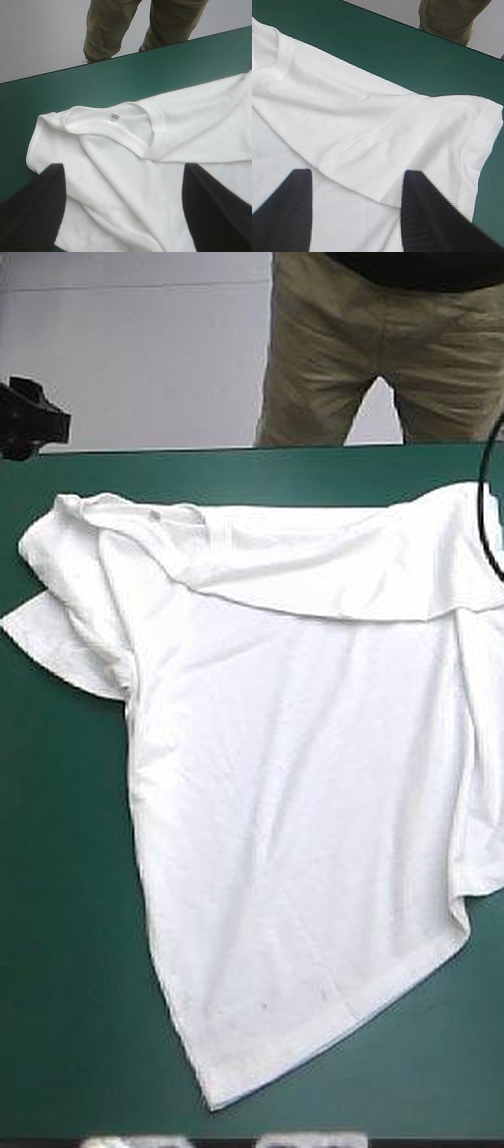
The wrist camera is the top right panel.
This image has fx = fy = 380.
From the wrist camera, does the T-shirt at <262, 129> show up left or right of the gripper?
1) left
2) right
1)
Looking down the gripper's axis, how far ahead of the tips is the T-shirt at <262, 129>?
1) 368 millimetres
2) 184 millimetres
1)
